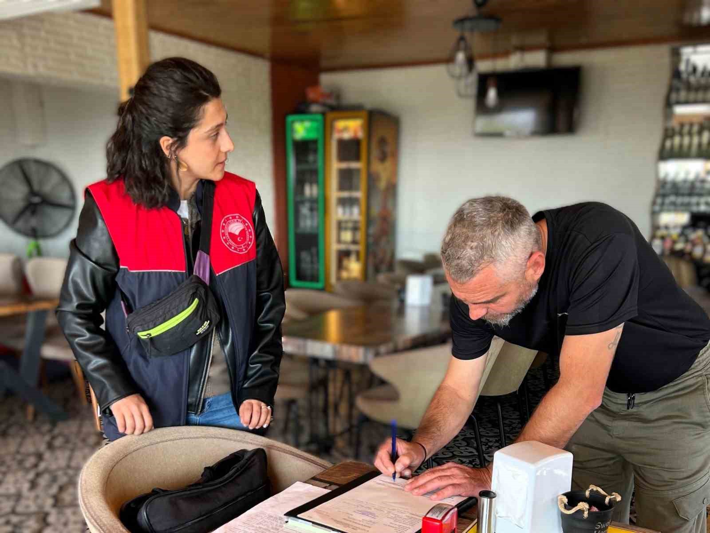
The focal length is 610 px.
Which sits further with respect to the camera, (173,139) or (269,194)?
(269,194)

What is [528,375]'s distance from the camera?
196 centimetres

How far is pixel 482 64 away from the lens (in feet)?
25.2

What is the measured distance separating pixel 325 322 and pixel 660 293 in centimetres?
243

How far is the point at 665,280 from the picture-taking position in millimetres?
1481

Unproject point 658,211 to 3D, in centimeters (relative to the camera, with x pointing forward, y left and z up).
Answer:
(671, -332, 60)

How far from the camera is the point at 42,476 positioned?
3.48 m

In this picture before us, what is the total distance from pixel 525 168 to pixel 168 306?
6640 millimetres

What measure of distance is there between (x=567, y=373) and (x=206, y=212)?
3.37 feet

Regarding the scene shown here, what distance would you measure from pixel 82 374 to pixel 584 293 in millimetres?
1300

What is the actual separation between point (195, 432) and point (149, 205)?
1.96ft

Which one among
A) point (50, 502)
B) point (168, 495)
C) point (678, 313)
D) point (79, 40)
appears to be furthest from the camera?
point (79, 40)

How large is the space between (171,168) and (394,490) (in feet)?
3.32

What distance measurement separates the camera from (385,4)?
5.29 meters

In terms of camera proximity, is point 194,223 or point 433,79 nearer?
point 194,223

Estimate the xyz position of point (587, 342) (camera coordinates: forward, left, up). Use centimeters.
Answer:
(133, -50, -17)

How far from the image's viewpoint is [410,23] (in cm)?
600

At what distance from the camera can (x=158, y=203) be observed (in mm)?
1629

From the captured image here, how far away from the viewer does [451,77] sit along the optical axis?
786cm

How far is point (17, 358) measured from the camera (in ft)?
17.4

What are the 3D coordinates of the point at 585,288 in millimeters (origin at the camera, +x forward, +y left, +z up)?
(1341, -506, -47)

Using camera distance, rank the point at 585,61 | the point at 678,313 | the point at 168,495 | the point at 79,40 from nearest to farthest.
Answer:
the point at 168,495, the point at 678,313, the point at 79,40, the point at 585,61

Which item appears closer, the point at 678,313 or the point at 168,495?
the point at 168,495
